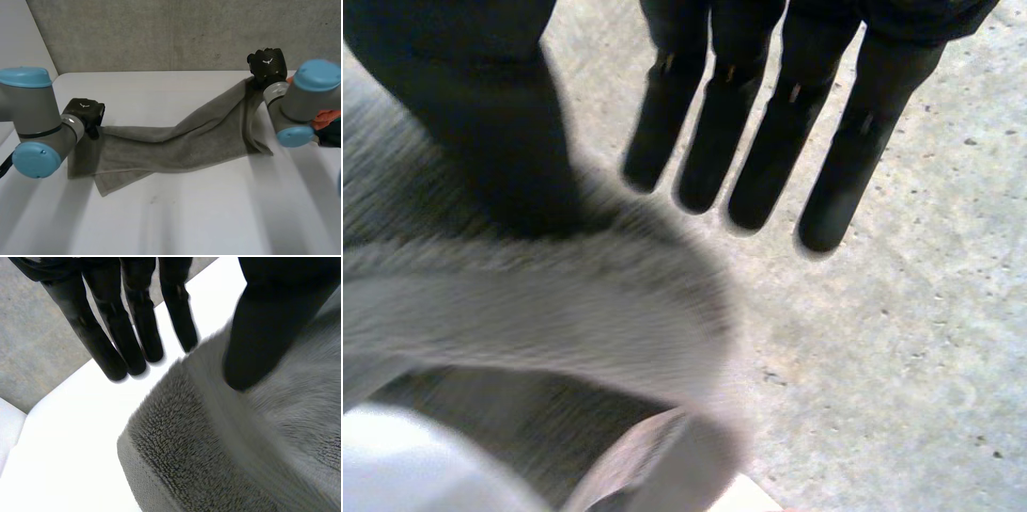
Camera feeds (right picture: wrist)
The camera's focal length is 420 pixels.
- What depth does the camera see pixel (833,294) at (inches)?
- approximately 18.7 in
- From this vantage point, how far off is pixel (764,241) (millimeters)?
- approximately 485 mm
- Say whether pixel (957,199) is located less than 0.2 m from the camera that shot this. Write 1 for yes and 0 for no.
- 0
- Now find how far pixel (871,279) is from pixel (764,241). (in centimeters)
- approximately 12.5 cm
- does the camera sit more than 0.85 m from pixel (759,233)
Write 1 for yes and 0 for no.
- 0
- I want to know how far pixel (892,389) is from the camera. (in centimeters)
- approximately 46.6 cm
